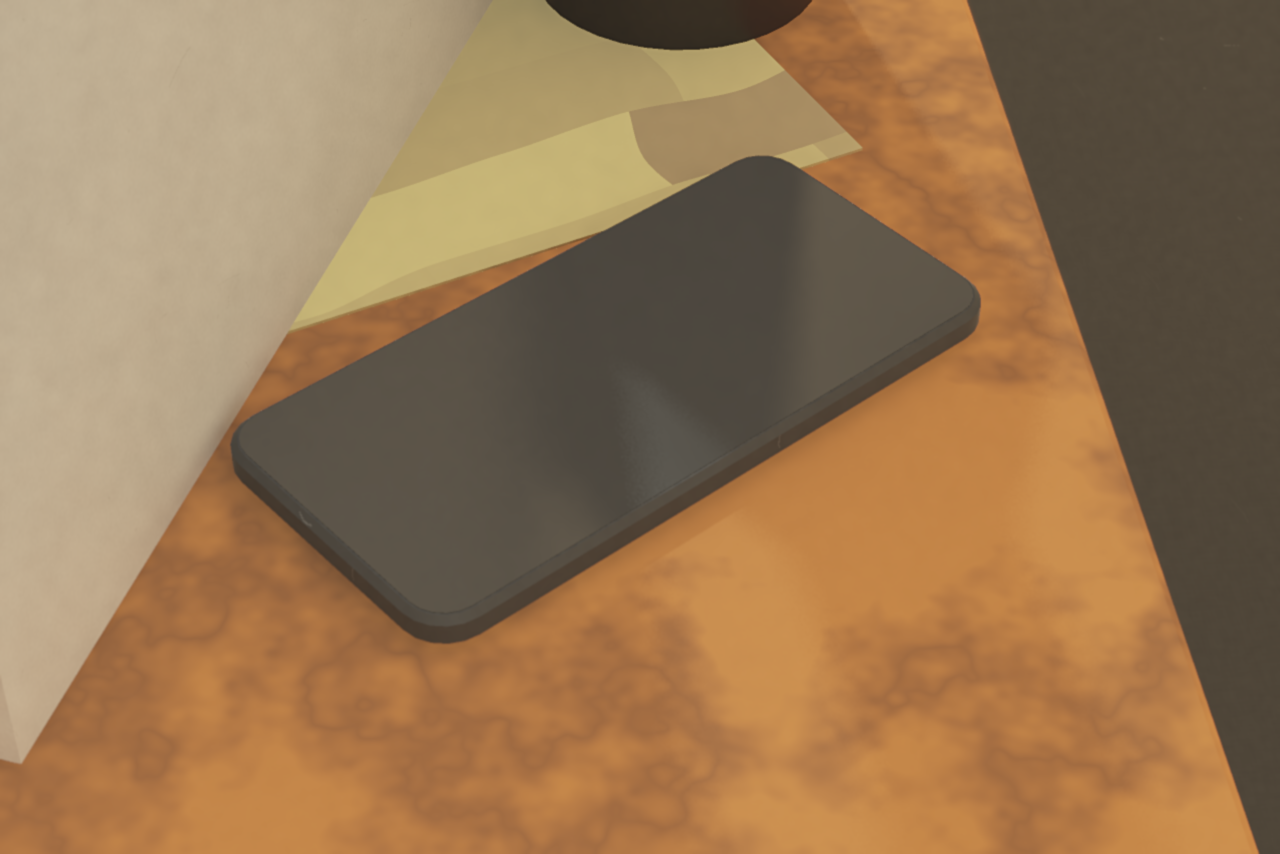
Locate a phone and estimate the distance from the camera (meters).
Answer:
(598, 394), 0.544 meters

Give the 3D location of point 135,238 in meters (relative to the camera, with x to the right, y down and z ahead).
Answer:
(-0.094, -0.035, 0.481)

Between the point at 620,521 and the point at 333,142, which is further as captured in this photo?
the point at 333,142

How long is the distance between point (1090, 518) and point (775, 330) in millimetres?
81

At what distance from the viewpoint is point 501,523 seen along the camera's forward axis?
0.515 meters

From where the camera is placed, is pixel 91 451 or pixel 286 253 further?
pixel 286 253

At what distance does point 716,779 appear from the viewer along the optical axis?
479mm

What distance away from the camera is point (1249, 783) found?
157.9cm

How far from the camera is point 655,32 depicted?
65.2 centimetres

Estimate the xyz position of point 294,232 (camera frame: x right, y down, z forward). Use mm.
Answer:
(-76, -43, 563)

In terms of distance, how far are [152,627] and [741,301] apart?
0.490ft

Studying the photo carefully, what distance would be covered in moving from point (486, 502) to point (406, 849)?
3.24 inches

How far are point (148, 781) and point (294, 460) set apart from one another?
0.265ft

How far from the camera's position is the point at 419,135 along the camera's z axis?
2.055ft

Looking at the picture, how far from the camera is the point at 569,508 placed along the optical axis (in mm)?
519

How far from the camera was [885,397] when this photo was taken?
558 mm

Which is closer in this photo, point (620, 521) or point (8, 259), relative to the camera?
point (8, 259)

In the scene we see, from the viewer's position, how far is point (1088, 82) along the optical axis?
213.3 centimetres
